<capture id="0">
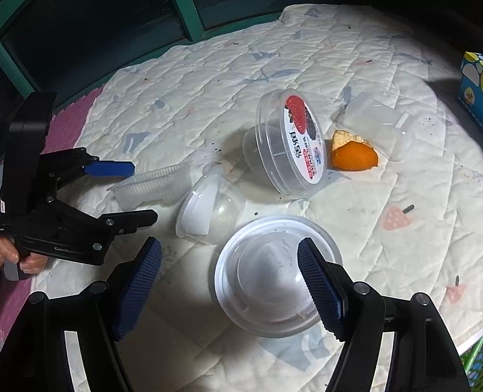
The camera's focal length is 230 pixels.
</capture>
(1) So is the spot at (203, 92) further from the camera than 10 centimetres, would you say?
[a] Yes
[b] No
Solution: [a]
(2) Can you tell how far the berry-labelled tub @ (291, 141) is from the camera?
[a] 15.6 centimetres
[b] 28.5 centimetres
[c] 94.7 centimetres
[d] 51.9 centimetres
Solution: [a]
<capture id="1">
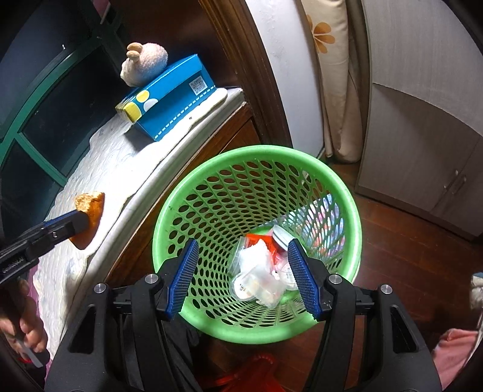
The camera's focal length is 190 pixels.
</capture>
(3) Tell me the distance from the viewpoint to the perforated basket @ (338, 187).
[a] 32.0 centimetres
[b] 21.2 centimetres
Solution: [b]
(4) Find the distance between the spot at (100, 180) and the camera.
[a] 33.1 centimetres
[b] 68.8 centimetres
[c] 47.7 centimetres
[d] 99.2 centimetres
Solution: [a]
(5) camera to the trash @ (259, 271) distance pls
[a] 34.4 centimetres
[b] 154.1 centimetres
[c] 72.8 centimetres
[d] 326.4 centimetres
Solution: [a]
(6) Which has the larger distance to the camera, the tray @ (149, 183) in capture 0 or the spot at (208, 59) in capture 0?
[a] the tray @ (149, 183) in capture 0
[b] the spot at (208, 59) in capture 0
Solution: [b]
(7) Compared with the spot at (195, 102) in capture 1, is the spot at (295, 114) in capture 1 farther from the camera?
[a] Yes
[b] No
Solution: [a]
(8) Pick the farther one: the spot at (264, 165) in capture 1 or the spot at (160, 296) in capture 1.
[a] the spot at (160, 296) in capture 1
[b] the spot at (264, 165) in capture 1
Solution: [b]
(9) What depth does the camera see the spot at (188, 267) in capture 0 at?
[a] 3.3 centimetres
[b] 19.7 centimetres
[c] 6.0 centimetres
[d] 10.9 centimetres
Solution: [b]
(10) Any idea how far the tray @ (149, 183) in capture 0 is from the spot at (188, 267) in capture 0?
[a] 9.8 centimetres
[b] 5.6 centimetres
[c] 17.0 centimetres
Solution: [a]
